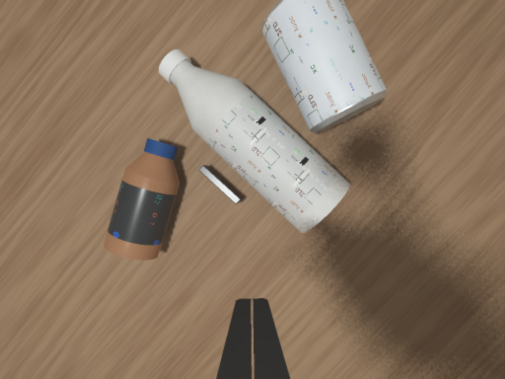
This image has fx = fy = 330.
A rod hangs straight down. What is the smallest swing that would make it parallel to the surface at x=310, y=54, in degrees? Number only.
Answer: 64
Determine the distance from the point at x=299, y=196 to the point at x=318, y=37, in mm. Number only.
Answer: 130
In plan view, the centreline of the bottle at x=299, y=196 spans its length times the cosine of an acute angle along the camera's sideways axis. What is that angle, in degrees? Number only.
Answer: 43
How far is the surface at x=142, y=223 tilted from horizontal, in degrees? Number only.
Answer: 26
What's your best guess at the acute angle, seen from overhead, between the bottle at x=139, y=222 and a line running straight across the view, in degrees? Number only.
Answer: 73
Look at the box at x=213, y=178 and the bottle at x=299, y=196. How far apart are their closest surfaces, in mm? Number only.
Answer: 17
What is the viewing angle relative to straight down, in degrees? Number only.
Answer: 5
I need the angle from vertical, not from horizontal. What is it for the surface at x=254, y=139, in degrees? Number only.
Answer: 89
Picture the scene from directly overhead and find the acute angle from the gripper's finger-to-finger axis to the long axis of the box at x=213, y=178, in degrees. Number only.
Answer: 43
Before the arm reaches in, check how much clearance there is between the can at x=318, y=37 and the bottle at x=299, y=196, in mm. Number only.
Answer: 10
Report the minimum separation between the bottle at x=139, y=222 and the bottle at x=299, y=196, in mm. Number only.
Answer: 24
